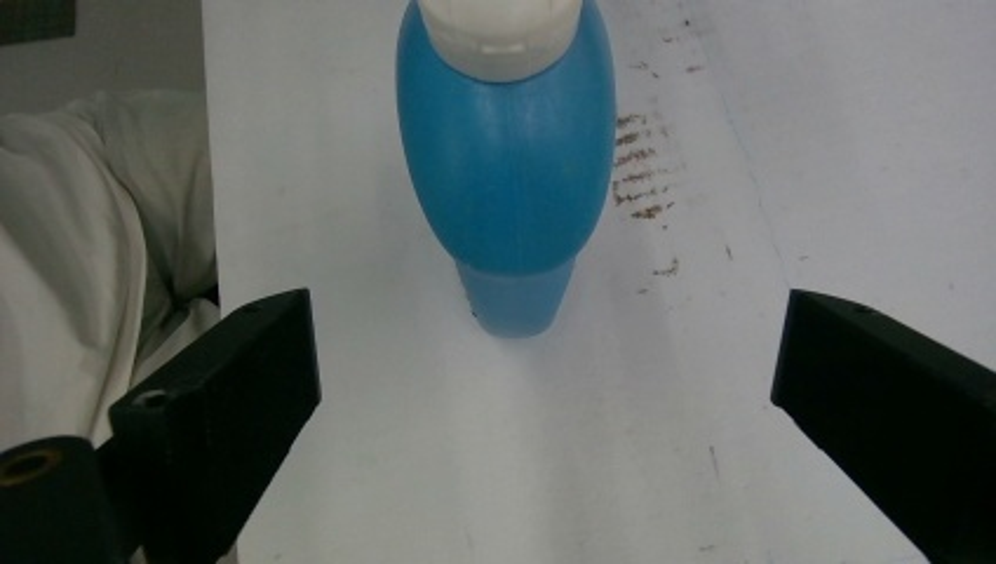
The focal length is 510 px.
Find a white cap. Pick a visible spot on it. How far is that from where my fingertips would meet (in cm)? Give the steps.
Where the fingertips would meet: pixel (537, 311), depth ≈ 11.2 cm
White cap: pixel (499, 38), depth ≈ 9.4 cm
Forward = object depth - fingertip depth = 9.4 - 11.2 = -1.8 cm
Right of the fingertips ≈ -0.8 cm
Down from the fingertips ≈ -5.1 cm
Total distance = sqrt(forward^2 + right^2 + down^2) = sqrt((-1.8)^2 + (-0.8)^2 + (-5.1)^2) = 5.5 cm
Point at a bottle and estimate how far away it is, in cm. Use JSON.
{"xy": [506, 88], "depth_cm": 10.5}
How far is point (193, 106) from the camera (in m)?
0.460
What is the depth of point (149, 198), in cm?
43.2
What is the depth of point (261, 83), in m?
0.309
